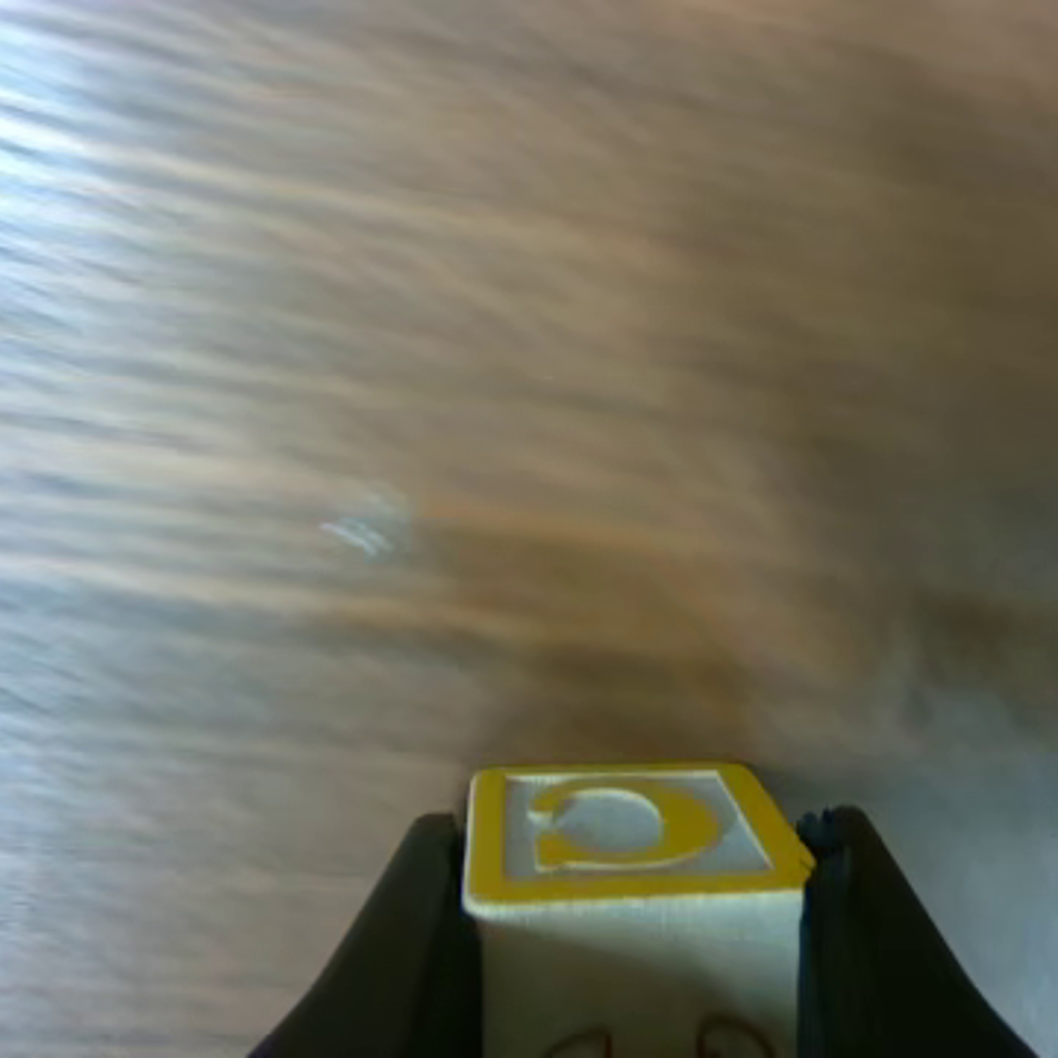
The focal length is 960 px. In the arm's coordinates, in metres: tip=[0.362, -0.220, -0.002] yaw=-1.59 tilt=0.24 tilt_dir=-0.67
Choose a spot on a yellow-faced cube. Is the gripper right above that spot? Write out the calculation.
Yellow-faced cube: at (636, 862)
Going straight down, the gripper lands at: (641, 869)
Offset right in the picture: about -0.003 m
Offset up in the picture: about 0.010 m
Picture right, in the arm's axes = (cos(yaw), sin(yaw)) = (cos(-1.59), sin(-1.59)) = (-0.019, -1.000)
Picture up, in the arm's axes = (-sin(yaw), cos(yaw)) = (1.000, -0.019)
Move = offset right * picture right + offset up * picture up = -0.003 * (-0.019, -1.000) + 0.010 * (1.000, -0.019) = (0.010, 0.003) m
New position = tip + move = (0.362, -0.220) + (0.010, 0.003) = (0.372, -0.217) m
Length of the move = sqrt(0.010^2 + 0.003^2) = 0.010 m
Lined up (within 0.02 m)? 0.010 < 0.02, so yes
